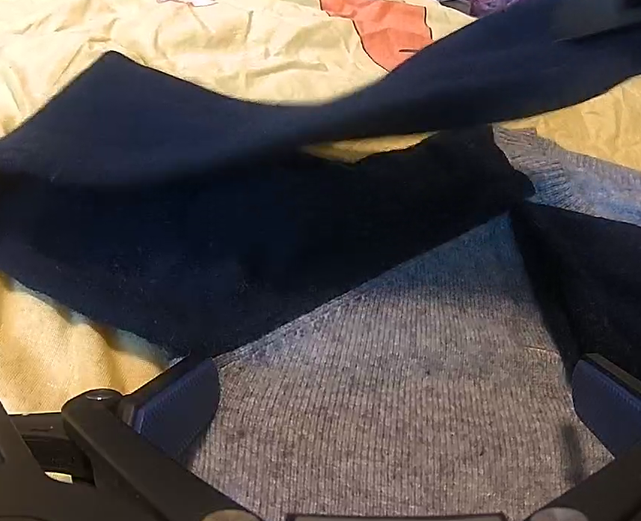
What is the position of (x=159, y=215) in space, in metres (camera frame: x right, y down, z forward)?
(-0.052, -0.014, 0.175)

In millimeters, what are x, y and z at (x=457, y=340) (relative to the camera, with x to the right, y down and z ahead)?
(43, 26, 174)

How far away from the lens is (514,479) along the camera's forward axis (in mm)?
137

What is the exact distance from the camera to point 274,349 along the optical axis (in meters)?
0.158

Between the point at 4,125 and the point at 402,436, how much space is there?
20.8 centimetres

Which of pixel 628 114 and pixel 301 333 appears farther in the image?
pixel 628 114

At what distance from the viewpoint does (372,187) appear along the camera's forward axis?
20.9 cm

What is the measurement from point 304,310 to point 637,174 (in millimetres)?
252

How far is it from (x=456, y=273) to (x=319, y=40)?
0.208m

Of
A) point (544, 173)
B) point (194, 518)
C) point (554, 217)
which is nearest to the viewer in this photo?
point (194, 518)

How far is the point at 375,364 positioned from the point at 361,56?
24.4 cm

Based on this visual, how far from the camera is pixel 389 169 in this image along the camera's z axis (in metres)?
0.220

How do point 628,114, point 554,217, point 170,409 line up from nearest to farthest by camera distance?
point 170,409 → point 554,217 → point 628,114

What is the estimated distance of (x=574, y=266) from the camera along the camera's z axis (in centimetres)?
20.2

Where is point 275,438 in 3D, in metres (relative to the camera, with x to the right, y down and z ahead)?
(-0.012, 0.045, 0.136)

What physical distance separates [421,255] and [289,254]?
5.1 centimetres

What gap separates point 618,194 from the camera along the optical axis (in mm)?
274

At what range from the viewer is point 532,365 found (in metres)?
0.172

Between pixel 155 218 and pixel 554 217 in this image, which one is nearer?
pixel 155 218

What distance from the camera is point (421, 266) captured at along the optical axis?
19.8 cm

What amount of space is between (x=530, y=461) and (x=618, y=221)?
0.152 m

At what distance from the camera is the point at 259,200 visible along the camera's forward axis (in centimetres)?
18.9

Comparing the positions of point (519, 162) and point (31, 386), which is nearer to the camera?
point (31, 386)
